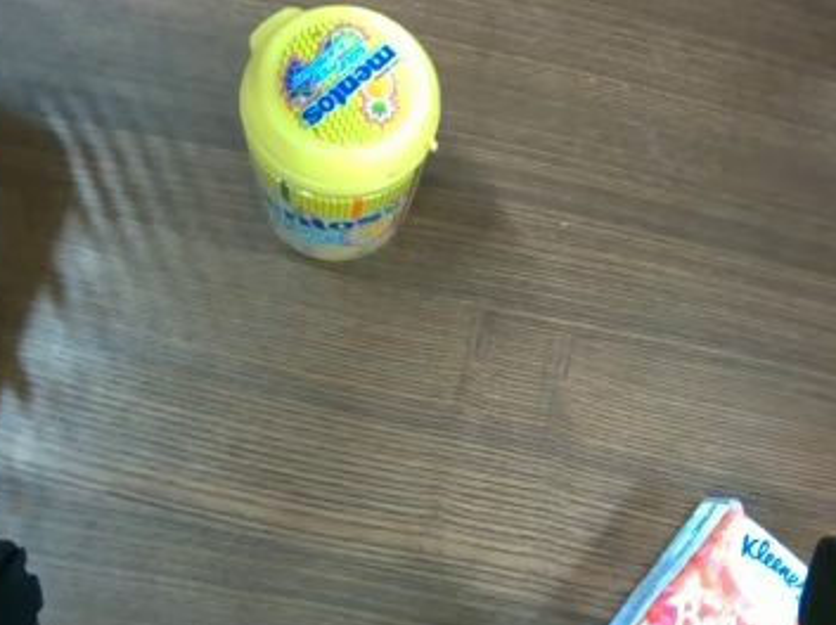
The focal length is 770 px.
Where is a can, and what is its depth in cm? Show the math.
Location: (342, 84)
Edges: (245, 132), (436, 132)
Apparent size = 436 − 245 = 191 px
Actual size ≈ 5.4 cm
Depth = focal length × actual size ÷ apparent size = 770 × 5.4 ÷ 191 = 21.8 cm
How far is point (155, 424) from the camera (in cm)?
27.6
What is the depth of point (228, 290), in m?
0.29
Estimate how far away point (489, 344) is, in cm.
29.8
